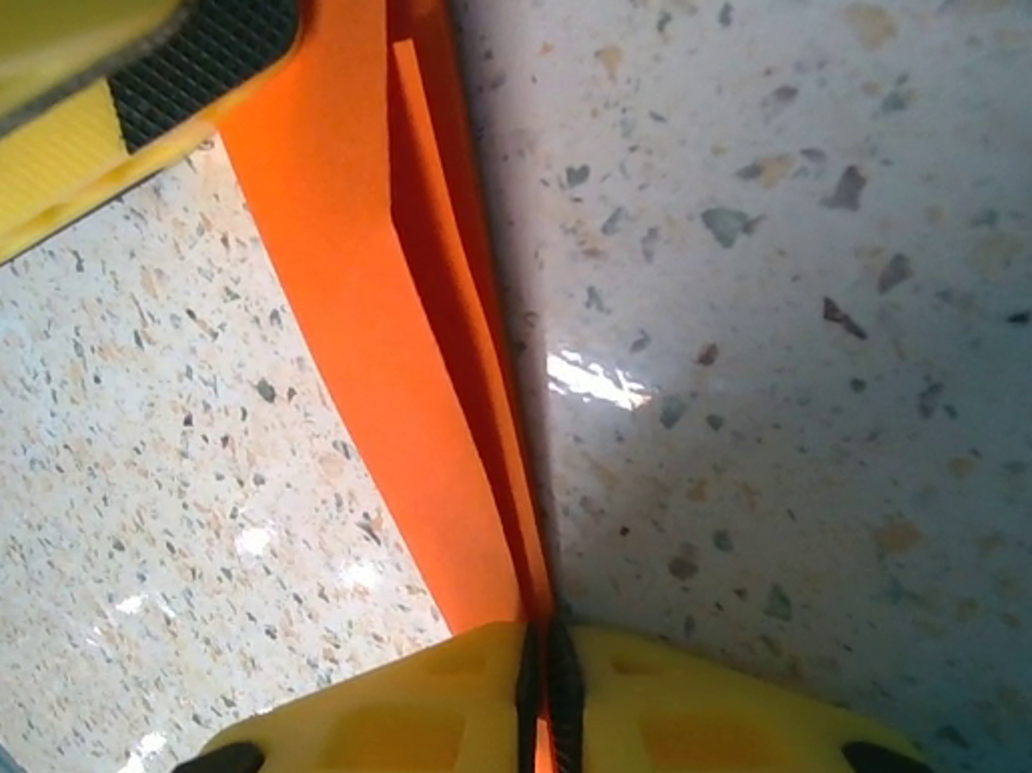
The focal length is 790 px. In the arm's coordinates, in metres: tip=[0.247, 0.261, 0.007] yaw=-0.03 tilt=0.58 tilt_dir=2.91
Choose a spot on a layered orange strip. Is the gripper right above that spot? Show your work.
Layered orange strip: at (363, 283)
Spot straight below the gripper: (549, 661)
Gap right in the image ~ -0.022 m
Gap up in the image ~ 0.043 m
Image right, in the arm's axes = (cos(yaw), sin(yaw)) = (cos(-0.03), sin(-0.03)) = (1.000, -0.030)
Image up, in the arm's axes = (-sin(yaw), cos(yaw)) = (0.030, 1.000)
Move = gap right * image right + gap up * image up = -0.022 * (1.000, -0.030) + 0.043 * (0.030, 1.000) = (-0.021, 0.044) m
New position = tip + move = (0.247, 0.261) + (-0.021, 0.044) = (0.226, 0.305) m
Length of the move = sqrt((-0.021)**2 + 0.044**2) = 0.049 m
Lined up (within 0.02 m)? 0.049 >= 0.02, so no
